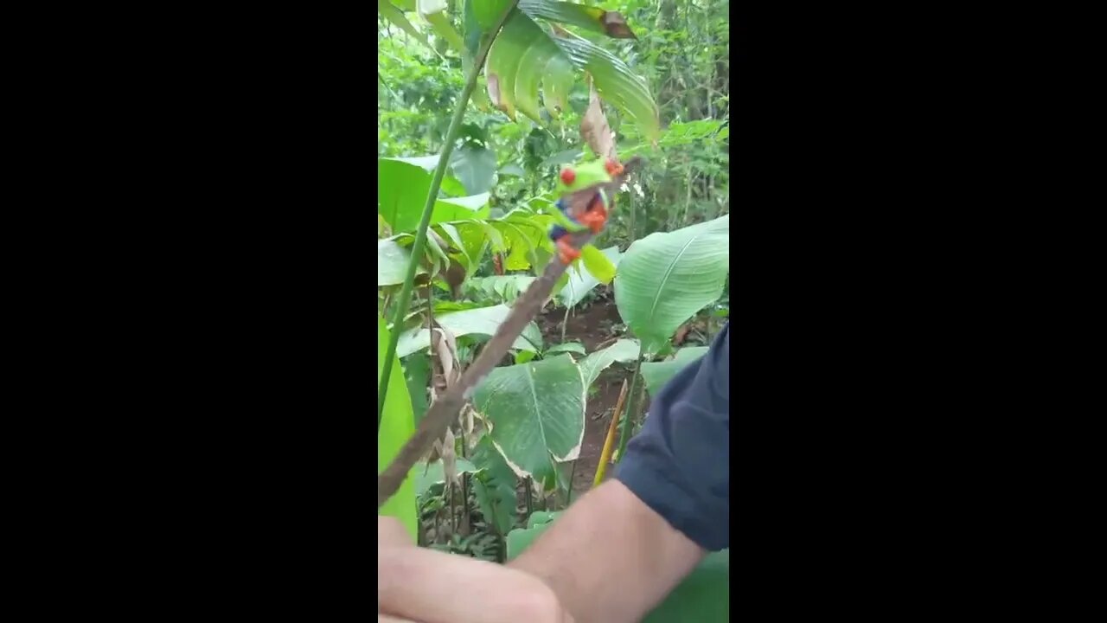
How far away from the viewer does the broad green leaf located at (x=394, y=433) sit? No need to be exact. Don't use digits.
ninety-four centimetres
